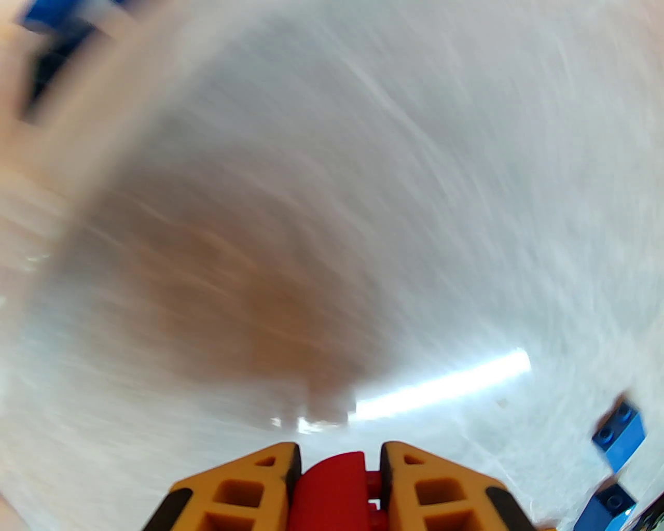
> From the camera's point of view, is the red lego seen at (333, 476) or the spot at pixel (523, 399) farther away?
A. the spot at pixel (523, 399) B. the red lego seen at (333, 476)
A.
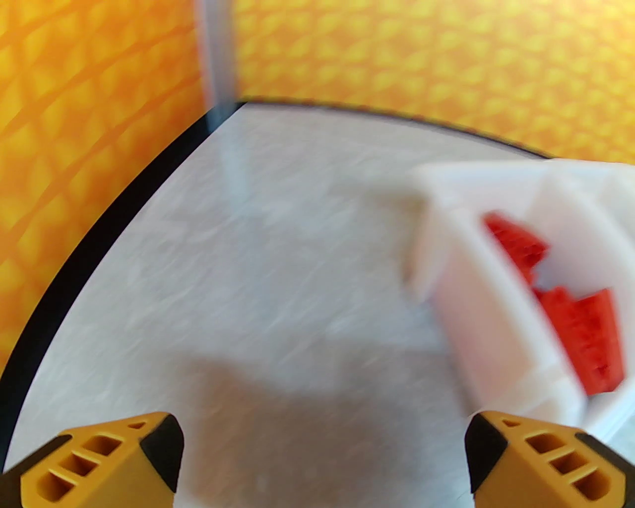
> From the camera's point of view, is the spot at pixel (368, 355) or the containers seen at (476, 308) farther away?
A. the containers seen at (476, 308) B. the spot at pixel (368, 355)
B.
